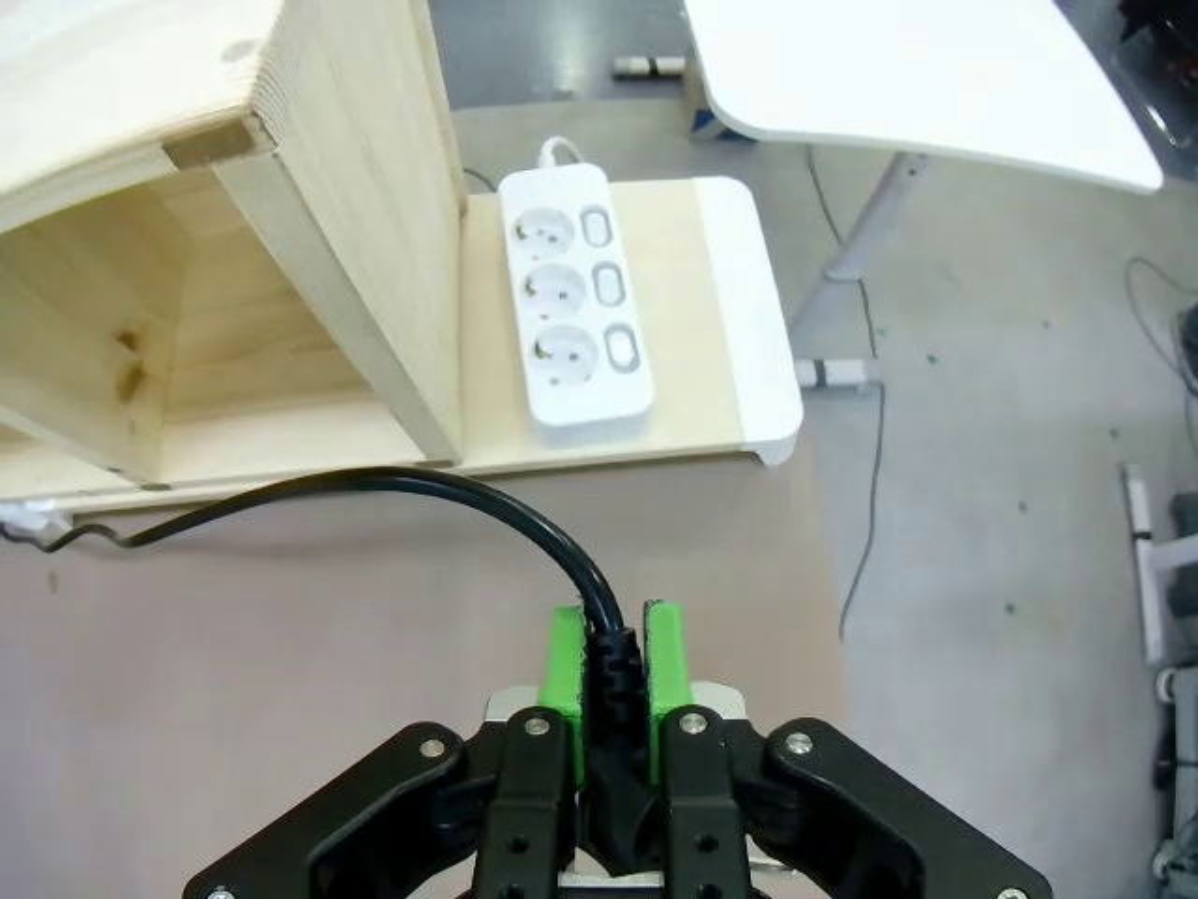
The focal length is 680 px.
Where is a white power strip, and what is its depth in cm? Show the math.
Location: (588, 379)
Opposite edges: (515, 313), (633, 294)
Apparent span = √((633 − 515)² + (313 − 294)²) = 120 px
Physical span ≈ 6.9 cm
Distance from the camera = focal length × physical span / apparent span = 680 × 6.9 / 120 = 39.1 cm
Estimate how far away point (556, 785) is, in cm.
8.9
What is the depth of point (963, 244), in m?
1.550
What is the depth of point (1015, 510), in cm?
135.6
